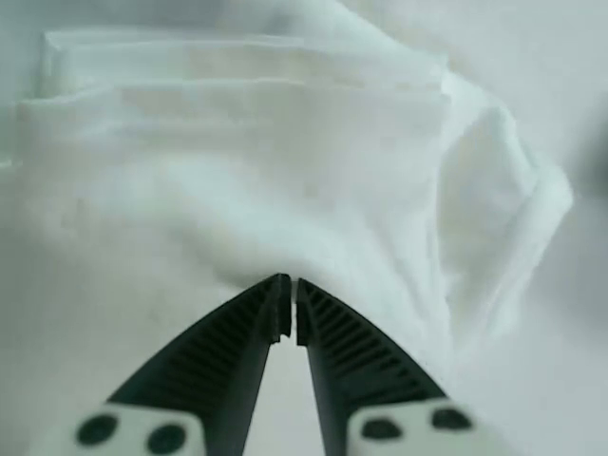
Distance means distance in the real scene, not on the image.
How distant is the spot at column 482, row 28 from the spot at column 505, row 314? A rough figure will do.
0.10 metres
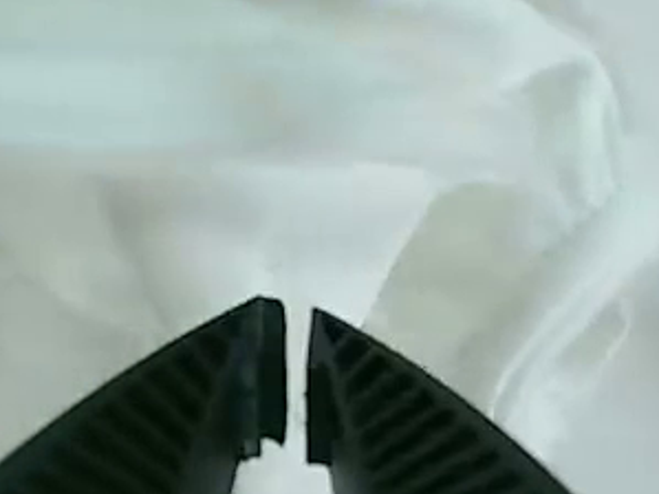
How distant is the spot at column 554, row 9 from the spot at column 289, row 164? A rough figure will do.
0.05 metres
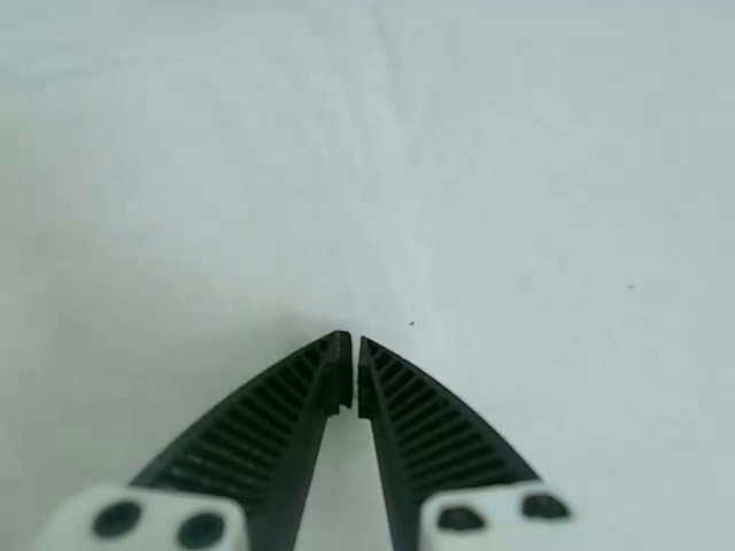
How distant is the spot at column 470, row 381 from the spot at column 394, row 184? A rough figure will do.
0.05 metres
